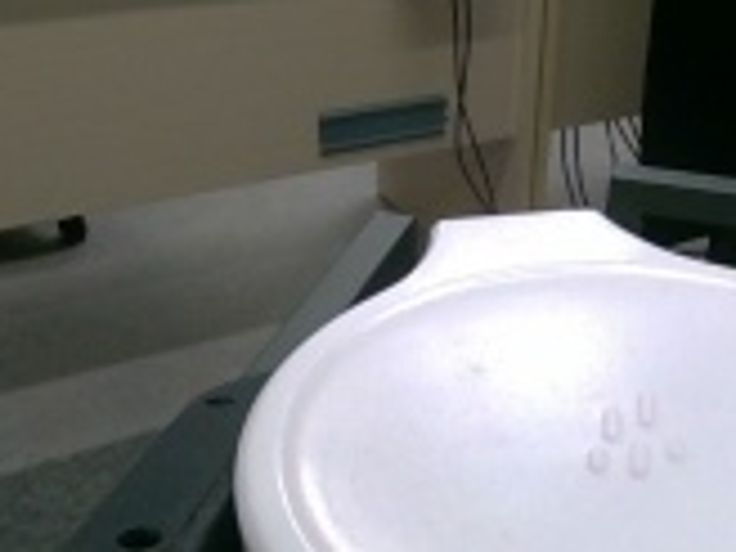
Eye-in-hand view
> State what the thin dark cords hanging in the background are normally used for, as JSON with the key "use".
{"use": "carrying electrical power or signals"}
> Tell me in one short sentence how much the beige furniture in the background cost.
I can't tell its price from the photo.
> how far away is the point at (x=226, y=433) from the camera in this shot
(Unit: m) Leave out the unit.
0.09
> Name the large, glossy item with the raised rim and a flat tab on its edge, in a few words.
a white plate or shallow dish
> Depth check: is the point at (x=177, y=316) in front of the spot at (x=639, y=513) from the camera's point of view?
no
